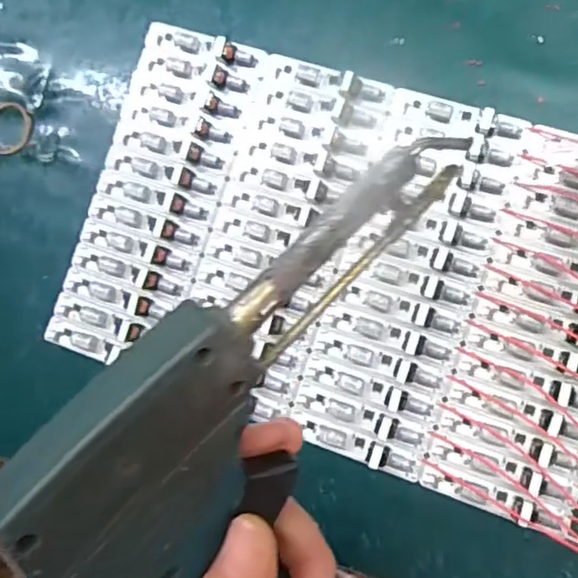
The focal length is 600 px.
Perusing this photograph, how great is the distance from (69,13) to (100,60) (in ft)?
0.13

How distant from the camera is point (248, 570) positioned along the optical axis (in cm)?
18.5

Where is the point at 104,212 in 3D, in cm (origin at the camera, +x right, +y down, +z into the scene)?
(-10.5, -4.5, 36.1)

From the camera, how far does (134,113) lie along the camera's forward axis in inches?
14.00

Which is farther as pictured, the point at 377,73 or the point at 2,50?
the point at 2,50

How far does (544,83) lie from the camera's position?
296 millimetres

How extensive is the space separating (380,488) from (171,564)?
0.14 meters

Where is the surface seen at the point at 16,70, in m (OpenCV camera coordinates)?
(-0.162, -0.131, 0.376)

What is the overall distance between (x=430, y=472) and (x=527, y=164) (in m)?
0.17

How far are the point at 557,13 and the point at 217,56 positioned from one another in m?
0.18

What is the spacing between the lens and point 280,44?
335 millimetres

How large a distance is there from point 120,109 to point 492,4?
218 millimetres

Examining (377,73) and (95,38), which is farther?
(95,38)

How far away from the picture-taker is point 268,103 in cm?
33.4

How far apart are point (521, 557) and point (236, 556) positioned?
0.18m

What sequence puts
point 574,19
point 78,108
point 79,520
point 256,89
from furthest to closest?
1. point 78,108
2. point 256,89
3. point 574,19
4. point 79,520

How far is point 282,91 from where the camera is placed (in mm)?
331

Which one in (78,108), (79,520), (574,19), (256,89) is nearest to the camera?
(79,520)

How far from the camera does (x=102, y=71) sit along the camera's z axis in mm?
363

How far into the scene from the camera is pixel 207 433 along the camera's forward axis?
0.18 m

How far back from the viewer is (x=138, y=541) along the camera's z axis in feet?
0.60

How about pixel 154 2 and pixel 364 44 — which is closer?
pixel 364 44

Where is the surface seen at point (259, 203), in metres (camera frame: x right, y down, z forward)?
(-0.015, -0.047, 0.331)
